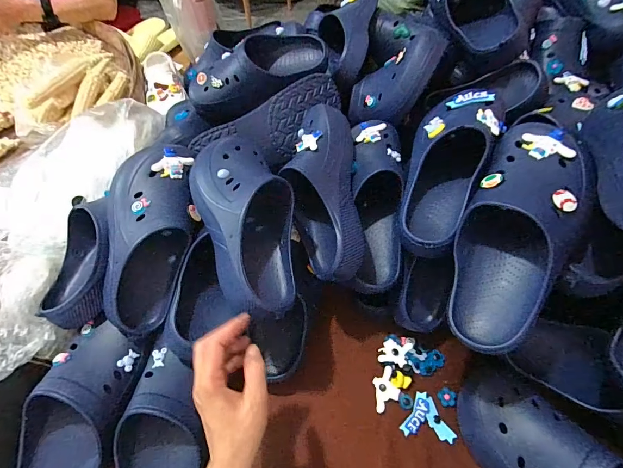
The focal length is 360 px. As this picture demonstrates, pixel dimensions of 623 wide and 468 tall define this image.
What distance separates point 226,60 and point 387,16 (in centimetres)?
33.4

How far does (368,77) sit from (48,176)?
22.15 inches

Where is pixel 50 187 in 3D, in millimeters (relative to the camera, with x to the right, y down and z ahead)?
(-407, -72, 554)

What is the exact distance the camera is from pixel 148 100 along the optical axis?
0.849 meters

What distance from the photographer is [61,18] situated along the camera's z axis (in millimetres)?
1017

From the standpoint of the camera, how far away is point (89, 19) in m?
1.052

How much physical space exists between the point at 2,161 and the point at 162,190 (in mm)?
595

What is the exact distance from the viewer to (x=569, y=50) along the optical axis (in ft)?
2.233

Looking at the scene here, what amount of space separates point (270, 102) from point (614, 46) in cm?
65.1

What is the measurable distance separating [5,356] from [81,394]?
0.115 metres

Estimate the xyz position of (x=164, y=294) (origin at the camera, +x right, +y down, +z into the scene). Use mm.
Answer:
(-208, 85, 505)

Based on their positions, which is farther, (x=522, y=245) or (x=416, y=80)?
(x=416, y=80)

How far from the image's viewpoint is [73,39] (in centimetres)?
105.0

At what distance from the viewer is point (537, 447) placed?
1.420ft

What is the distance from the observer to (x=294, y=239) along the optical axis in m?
0.551

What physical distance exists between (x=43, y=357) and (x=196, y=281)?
24.2 centimetres

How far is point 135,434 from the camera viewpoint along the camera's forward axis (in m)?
0.469

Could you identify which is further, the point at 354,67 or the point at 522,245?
the point at 354,67

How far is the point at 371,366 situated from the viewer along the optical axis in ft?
1.794

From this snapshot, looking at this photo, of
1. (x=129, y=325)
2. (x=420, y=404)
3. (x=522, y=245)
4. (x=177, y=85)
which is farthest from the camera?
(x=177, y=85)

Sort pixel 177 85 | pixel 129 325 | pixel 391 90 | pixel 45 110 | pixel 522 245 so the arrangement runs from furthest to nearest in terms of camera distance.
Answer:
pixel 177 85
pixel 45 110
pixel 391 90
pixel 129 325
pixel 522 245

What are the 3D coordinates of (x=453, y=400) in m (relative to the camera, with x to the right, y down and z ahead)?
(0.207, 0.243, 0.519)
